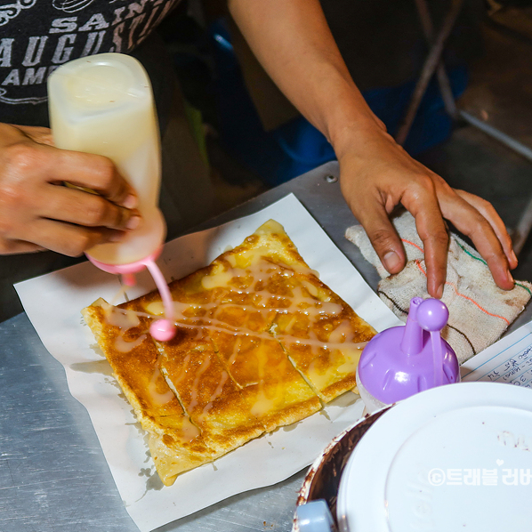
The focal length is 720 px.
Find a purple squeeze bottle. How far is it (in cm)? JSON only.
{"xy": [407, 358], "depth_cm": 44.1}
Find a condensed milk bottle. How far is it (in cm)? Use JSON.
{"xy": [128, 141], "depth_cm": 45.8}
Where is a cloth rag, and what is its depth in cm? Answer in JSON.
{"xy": [459, 290], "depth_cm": 60.4}
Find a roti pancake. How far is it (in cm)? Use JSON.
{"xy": [232, 351], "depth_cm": 59.7}
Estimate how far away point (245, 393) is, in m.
0.574
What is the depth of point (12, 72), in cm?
58.0
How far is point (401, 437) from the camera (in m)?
0.354
